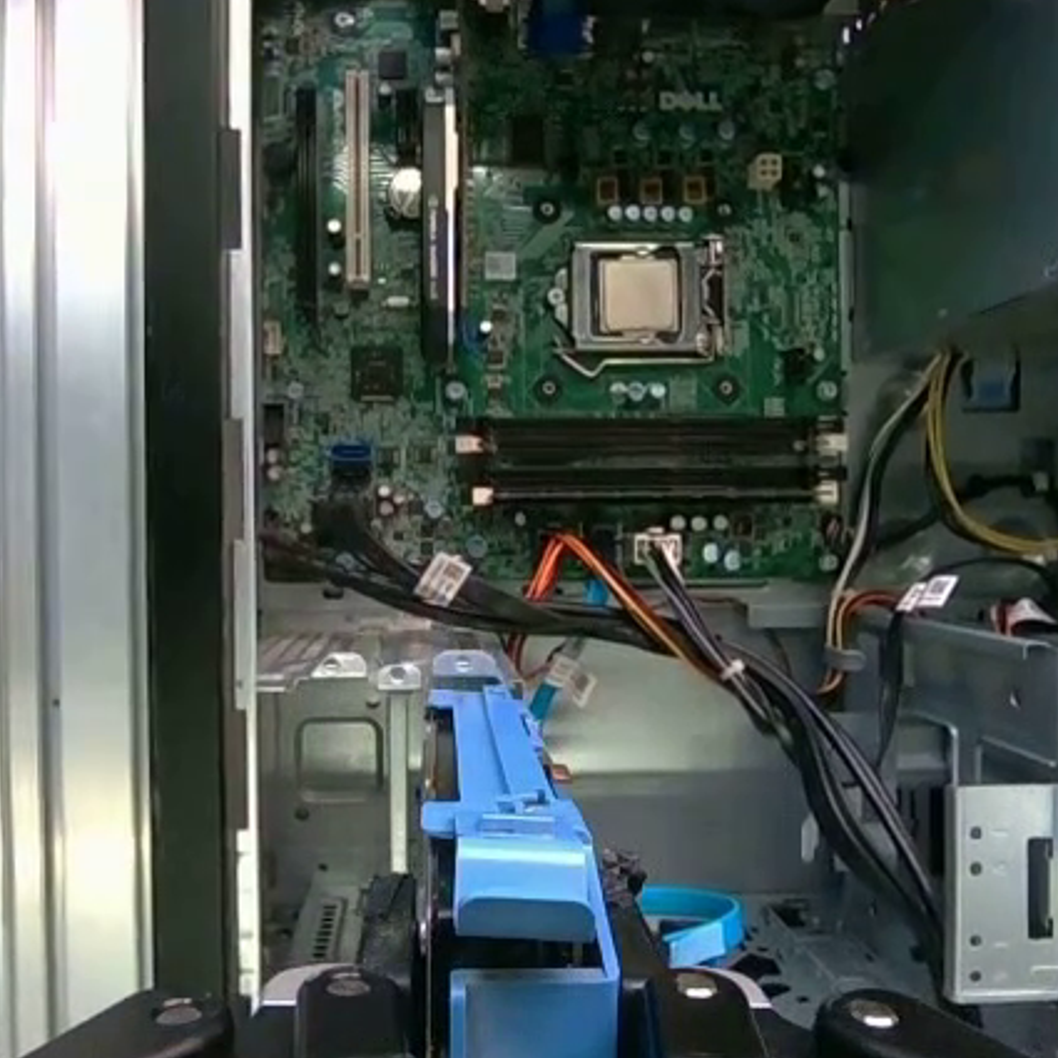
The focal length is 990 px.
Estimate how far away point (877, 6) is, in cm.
39.0
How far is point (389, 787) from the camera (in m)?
0.420
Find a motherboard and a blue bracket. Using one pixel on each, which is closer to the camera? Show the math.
Motherboard: pixel (551, 247), depth ≈ 41.1 cm
Blue bracket: pixel (533, 1031), depth ≈ 11.4 cm
Comparison: 11.4 < 41.1
Closer: blue bracket
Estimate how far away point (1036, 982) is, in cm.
27.2
